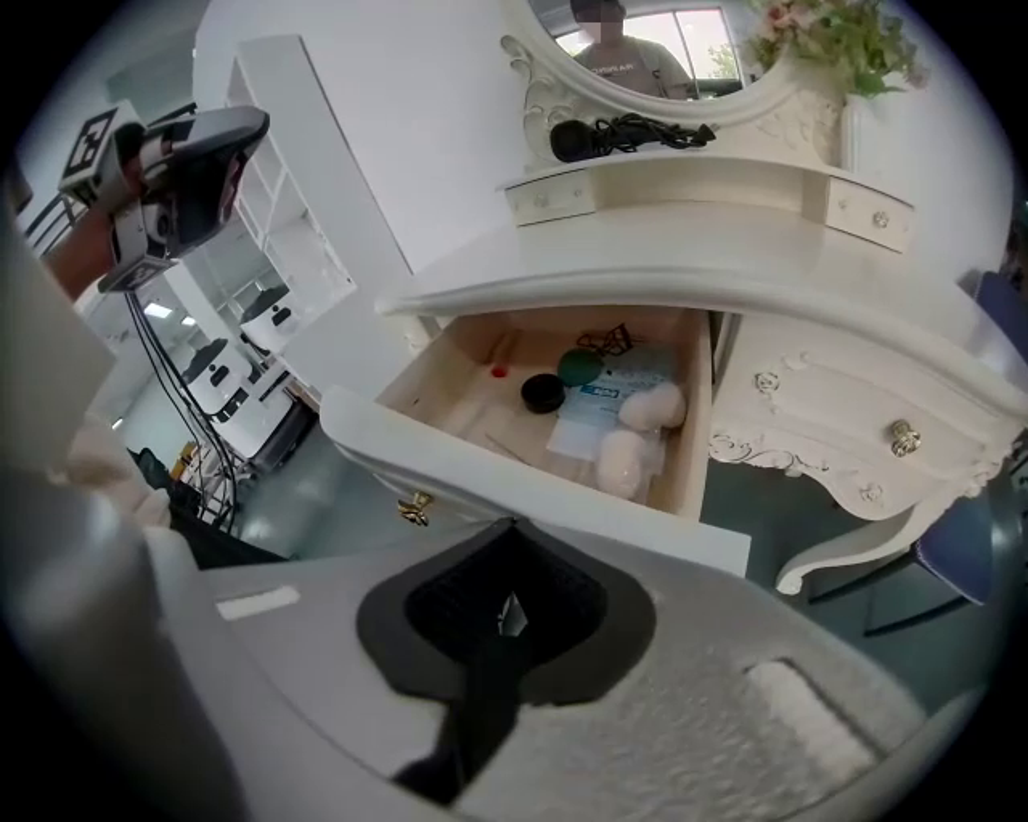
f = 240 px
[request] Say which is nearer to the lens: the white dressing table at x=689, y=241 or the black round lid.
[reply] Closer: the white dressing table
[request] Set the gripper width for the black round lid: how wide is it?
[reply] Looks like 0.050 metres.
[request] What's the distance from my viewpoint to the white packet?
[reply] Looks like 0.247 metres.
